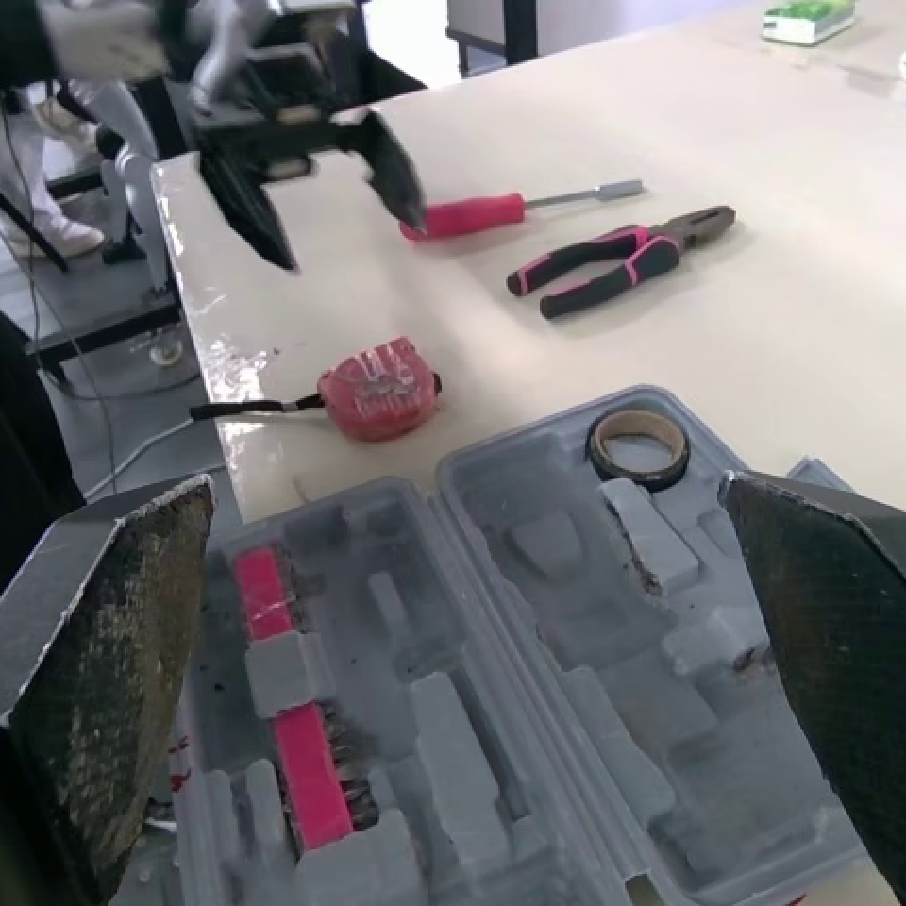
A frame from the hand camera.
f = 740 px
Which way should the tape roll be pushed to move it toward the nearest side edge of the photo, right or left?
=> right
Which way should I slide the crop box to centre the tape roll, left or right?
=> right
